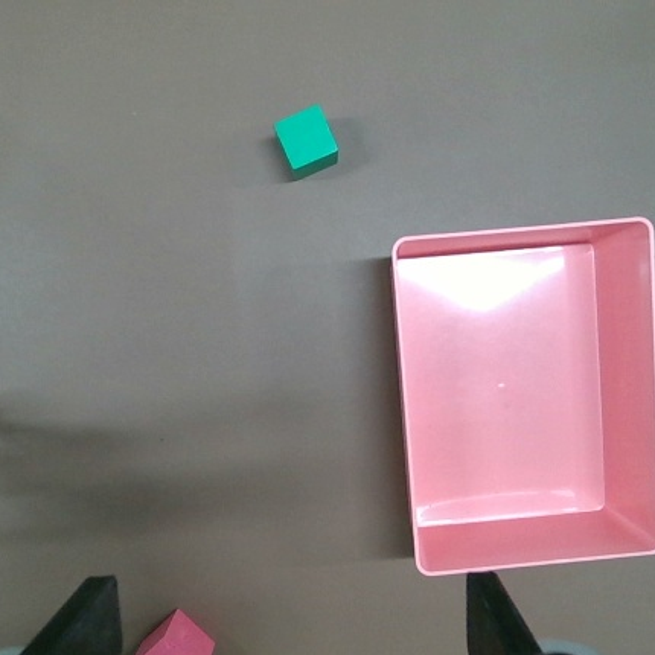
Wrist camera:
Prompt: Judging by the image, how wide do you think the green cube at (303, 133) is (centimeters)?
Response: 4.9 centimeters

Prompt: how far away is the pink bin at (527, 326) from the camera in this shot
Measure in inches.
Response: 25.2 inches

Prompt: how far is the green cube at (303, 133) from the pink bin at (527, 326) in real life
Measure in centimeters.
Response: 31.0 centimeters

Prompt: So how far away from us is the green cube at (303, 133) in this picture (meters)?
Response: 0.572 meters

